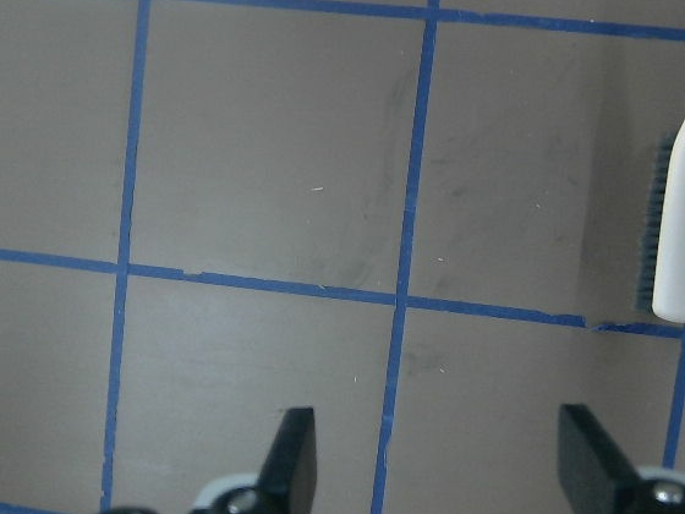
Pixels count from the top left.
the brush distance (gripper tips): 31.4 cm.
